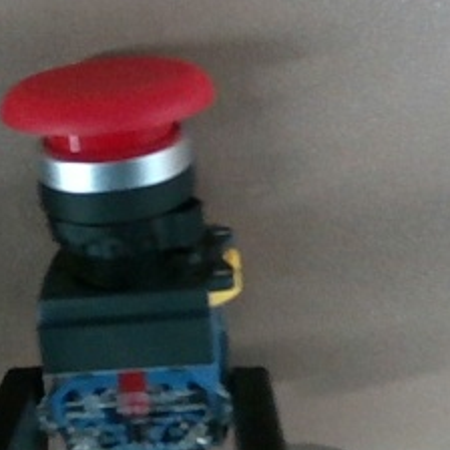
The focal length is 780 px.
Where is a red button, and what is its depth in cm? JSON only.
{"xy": [115, 107], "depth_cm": 13.5}
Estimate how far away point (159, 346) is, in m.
0.141
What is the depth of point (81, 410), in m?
0.146
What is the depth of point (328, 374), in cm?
17.8
